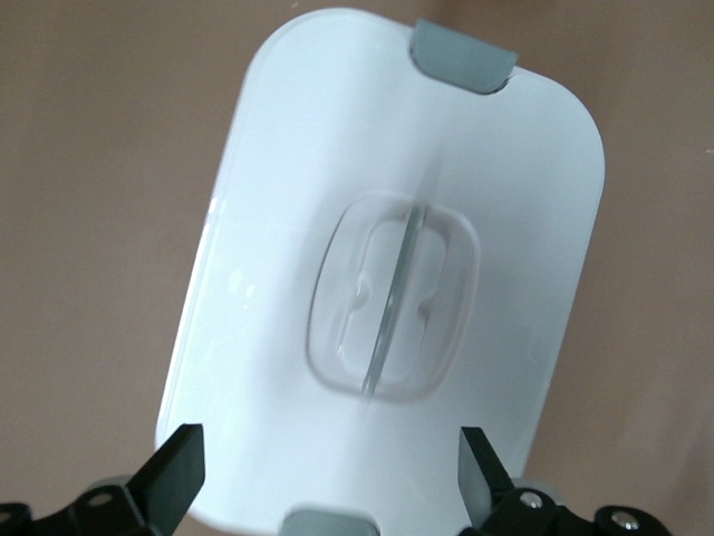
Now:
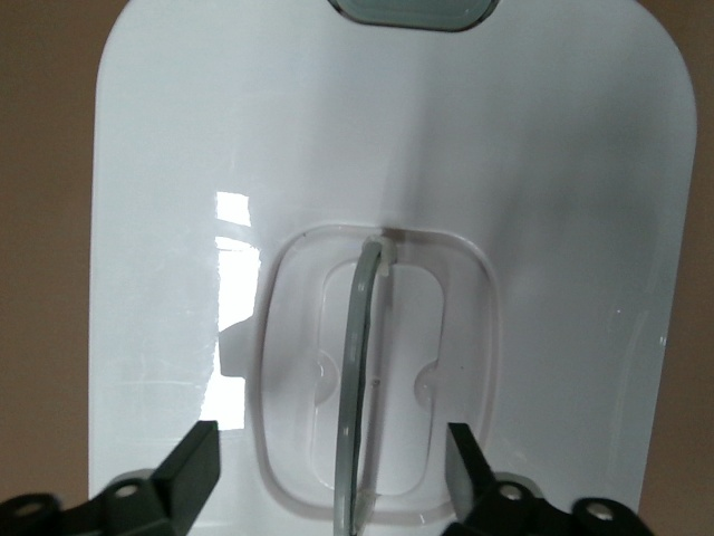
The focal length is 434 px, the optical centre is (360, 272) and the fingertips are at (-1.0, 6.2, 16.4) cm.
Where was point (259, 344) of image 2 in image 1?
[321, 261]
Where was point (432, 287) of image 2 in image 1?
[440, 247]
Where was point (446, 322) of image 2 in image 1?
[445, 271]
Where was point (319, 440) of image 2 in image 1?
[348, 338]
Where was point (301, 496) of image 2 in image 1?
[326, 374]
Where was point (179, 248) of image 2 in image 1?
[283, 191]
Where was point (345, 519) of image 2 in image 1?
[369, 386]
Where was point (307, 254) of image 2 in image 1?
[364, 210]
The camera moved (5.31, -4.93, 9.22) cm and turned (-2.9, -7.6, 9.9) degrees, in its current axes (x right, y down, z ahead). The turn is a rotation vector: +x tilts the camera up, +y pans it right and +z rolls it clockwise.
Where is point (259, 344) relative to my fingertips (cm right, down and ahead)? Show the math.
In image 1: (321, 261)
Lens distortion: small
With the camera's turn undone = (321, 261) rotated by (2.9, 7.6, -9.9) degrees = (375, 241)
Parallax in x = 375 - 259 = 116 px
Pixels from centre = 375 - 360 = 15 px
Depth = (focal length * move right - pixels from centre * move ahead) / parallax = (434 * 5.31 - 15 * 9.22) / 116 = (2304.54 - 138.3) / 116 = 2166.24 / 116 = 18.7 cm
Right of the camera = (x - centre x) * depth / focal length = (259 - 360) * 18.7 / 434 = -4.4 cm
Down from the camera = (y - centre y) * depth / focal length = (344 - 272) * 18.7 / 434 = 3.1 cm
From the fingertips = (right, down, depth) - fingertips = (-4.4, 3.1, 18.7) - (-1.0, 6.2, 16.4) = (-3.4, -3.1, 2.3) cm
Would the fingertips close on that exact spot? no
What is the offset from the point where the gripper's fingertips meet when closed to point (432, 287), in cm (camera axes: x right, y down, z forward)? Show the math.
In image 1: (440, 247)
Lens distortion: small
With the camera's turn undone = (440, 247) rotated by (2.9, 7.6, -9.9) degrees = (494, 205)
Parallax in y = 205 - 287 = -82 px
Pixels from centre = 205 - 272 = -67 px
Depth = (focal length * move down - pixels from centre * move ahead) / parallax = (434 * (-4.93) - (-67) * 9.22) / (-82) = (-2139.62 - (-617.74)) / (-82) = -1521.88 / (-82) = 18.6 cm
Right of the camera = (x - centre x) * depth / focal length = (432 - 360) * 18.6 / 434 = 3.1 cm
Down from the camera = (y - centre y) * depth / focal length = (287 - 272) * 18.6 / 434 = 0.6 cm
From the fingertips = (right, down, depth) - fingertips = (3.1, 0.6, 18.6) - (-1.0, 6.2, 16.4) = (4.1, -5.6, 2.2) cm
Would the fingertips close on that exact spot? no
